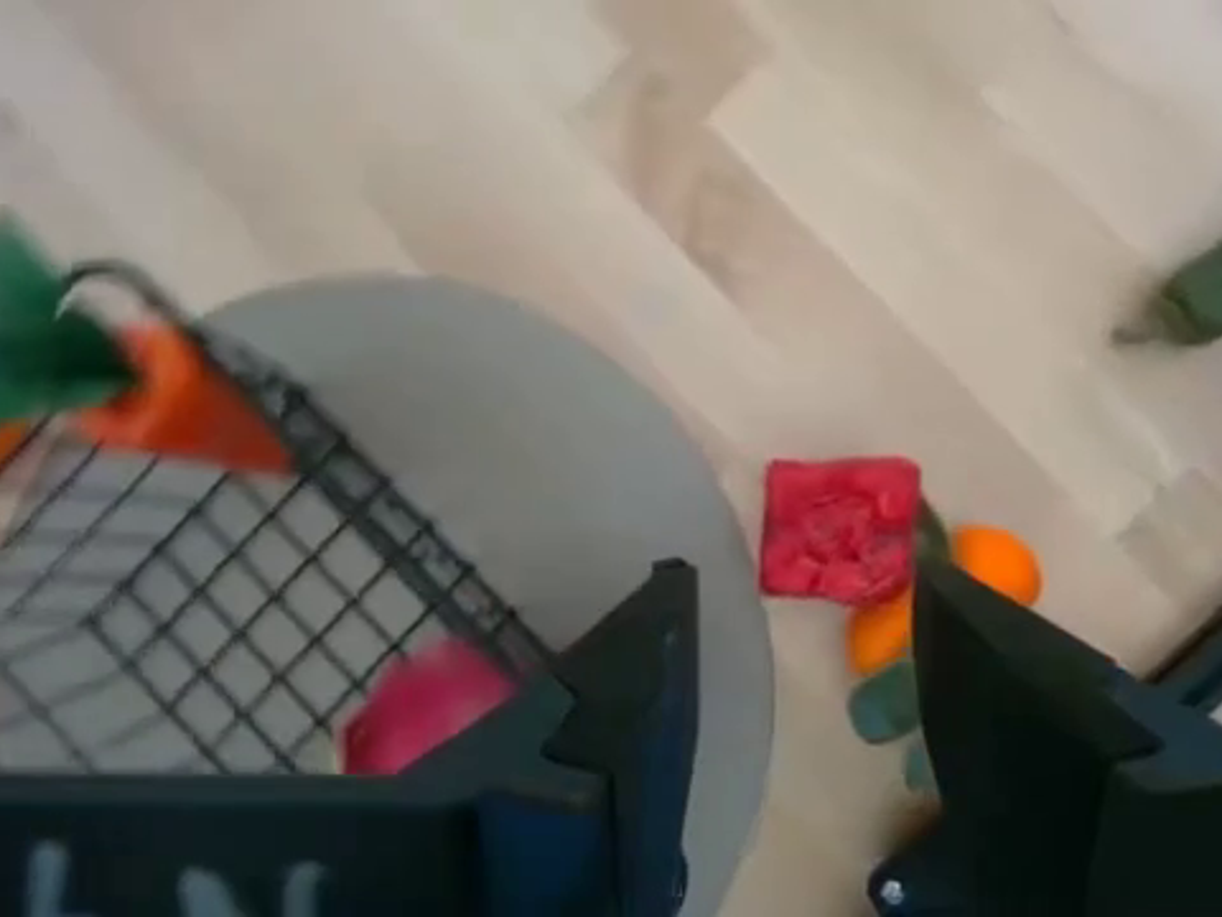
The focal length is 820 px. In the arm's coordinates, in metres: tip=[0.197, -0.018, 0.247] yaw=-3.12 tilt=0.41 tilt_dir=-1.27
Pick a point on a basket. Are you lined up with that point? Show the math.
Basket: at (243, 551)
Where the gripper would land: (811, 522)
Gap right in the picture ≈ -0.272 m
Gap up in the picture ≈ -0.018 m
Picture right, in the arm's axes = (cos(yaw), sin(yaw)) = (cos(-3.12), sin(-3.12)) = (-1.000, -0.022)
Picture up, in the arm's axes = (-sin(yaw), cos(yaw)) = (0.022, -1.000)
Move = gap right * picture right + gap up * picture up = -0.272 * (-1.000, -0.022) + (-0.018) * (0.022, -1.000) = (0.272, 0.024) m
Target = tip + move = (0.197, -0.018) + (0.272, 0.024) = (0.469, 0.006) m
Distance to move = sqrt(0.272^2 + 0.024^2) = 0.273 m
Lined up (within 0.02 m)? 0.273 >= 0.02, so no
